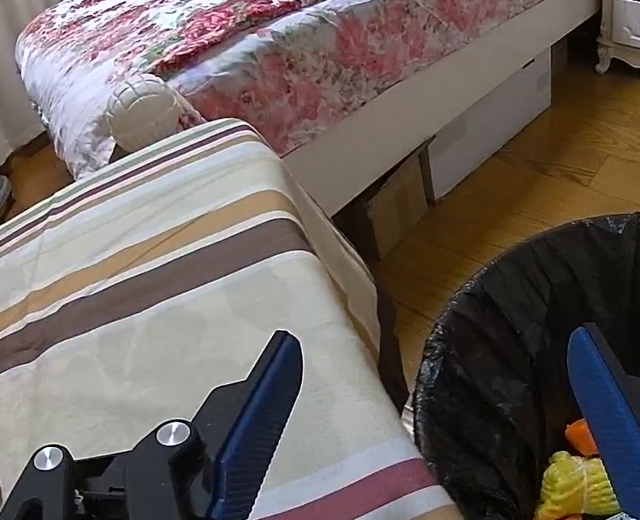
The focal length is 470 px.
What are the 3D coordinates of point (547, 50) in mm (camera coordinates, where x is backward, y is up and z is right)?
(-1247, 661, 690)

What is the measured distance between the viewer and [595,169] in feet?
3.644

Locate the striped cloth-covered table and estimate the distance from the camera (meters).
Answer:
[136,303], 0.237 meters

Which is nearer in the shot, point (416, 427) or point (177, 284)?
point (416, 427)

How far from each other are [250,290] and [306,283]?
2.7 centimetres

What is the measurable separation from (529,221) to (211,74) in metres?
0.814

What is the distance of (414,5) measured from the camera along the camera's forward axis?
2.539 feet

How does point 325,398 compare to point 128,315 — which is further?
point 128,315

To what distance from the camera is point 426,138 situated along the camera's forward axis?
97.4 cm

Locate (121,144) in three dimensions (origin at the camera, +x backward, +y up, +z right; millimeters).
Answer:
(-541, 134, -253)

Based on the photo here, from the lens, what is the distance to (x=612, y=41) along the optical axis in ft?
4.417

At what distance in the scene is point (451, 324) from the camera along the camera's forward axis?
0.258 meters

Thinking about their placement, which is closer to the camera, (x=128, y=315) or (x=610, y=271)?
(x=128, y=315)

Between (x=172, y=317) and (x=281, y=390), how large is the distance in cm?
12.8

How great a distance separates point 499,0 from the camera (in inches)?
36.60

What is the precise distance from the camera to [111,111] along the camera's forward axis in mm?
509

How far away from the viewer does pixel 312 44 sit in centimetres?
67.7

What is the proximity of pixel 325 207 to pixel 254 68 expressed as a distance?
0.992 feet
